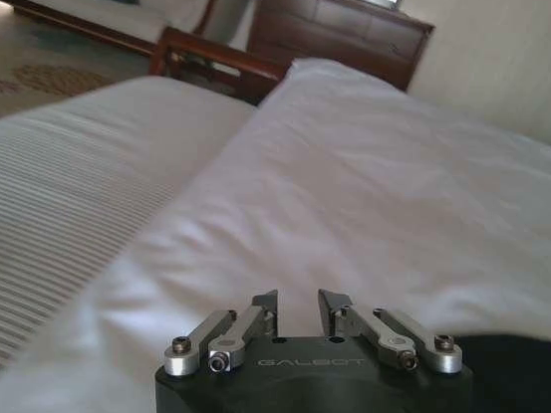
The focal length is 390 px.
the point at 477,104 depth - 2915mm
the point at 194,143 depth - 874mm
the point at 162,84 depth - 1199mm
the point at 31,88 depth - 1987mm
the point at 197,144 depth - 874mm
the point at 291,55 depth - 2614mm
